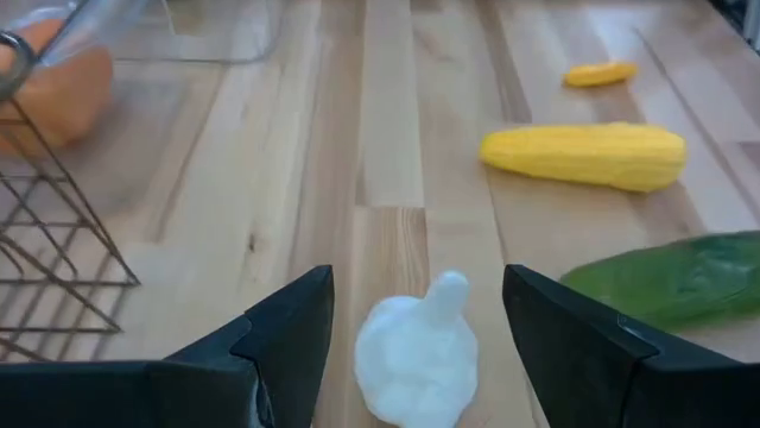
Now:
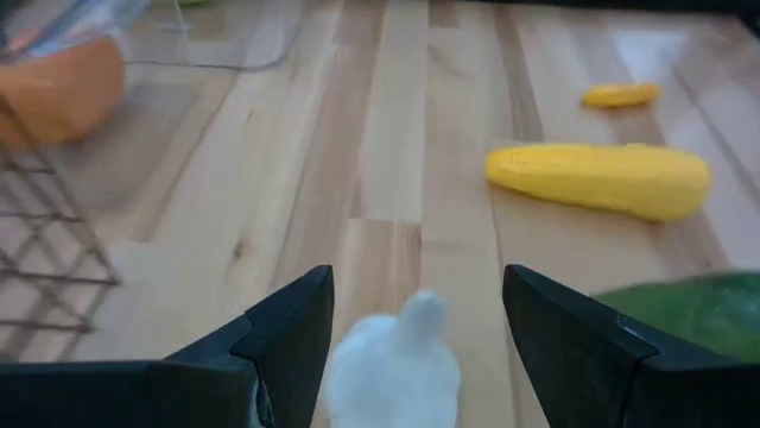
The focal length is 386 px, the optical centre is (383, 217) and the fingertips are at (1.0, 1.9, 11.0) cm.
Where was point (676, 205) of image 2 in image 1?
[656, 177]
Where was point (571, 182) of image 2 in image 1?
[561, 161]
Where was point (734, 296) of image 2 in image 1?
[711, 257]
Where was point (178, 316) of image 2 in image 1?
[199, 314]
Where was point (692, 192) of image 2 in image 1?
[670, 165]
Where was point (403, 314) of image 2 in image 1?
[427, 293]
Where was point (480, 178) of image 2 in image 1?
[476, 161]
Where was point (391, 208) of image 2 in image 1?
[394, 194]
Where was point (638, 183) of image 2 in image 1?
[621, 160]
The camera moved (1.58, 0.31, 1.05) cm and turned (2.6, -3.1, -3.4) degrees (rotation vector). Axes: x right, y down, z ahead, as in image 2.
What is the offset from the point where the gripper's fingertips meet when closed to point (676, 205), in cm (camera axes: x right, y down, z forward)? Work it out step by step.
Same point in image 1: (656, 177)
Lens distortion: small
With the camera's turn undone = (656, 177) rotated by (-2.6, 3.1, 3.4) degrees = (689, 211)
Disparity in x = 689 - 676 = 13 px
Pixels from centre = 689 - 383 = 306 px
Depth = (focal length * move right - pixels from centre * move ahead) / disparity = (386 * 1.58 - 306 * 1.05) / 13 = (609.88 - 321.3) / 13 = 288.58 / 13 = 22.2 cm
Right of the camera ~ 17.1 cm
Down from the camera ~ -0.7 cm
Offset = (right, down, depth) - fingertips = (17.1, -0.7, 22.2) - (1.0, 1.9, 11.0) = (16.1, -2.6, 11.2) cm
Would the fingertips close on that exact spot? no
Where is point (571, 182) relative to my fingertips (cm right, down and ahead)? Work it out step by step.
Same point in image 1: (561, 161)
Lens distortion: small
With the camera's turn undone = (561, 161) rotated by (-2.6, 3.1, 3.4) degrees = (589, 189)
Disparity in x = 589 - 571 = 18 px
Pixels from centre = 589 - 383 = 206 px
Depth = (focal length * move right - pixels from centre * move ahead) / disparity = (386 * 1.58 - 206 * 1.05) / 18 = (609.88 - 216.3) / 18 = 393.58 / 18 = 21.9 cm
Right of the camera = (x - centre x) * depth / focal length = (571 - 383) * 21.9 / 386 = 10.7 cm
Down from the camera = (y - centre y) * depth / focal length = (182 - 217) * 21.9 / 386 = -2.0 cm
Offset = (right, down, depth) - fingertips = (10.7, -2.0, 21.9) - (1.0, 1.9, 11.0) = (9.7, -3.9, 10.9) cm
Would the fingertips close on that exact spot? no
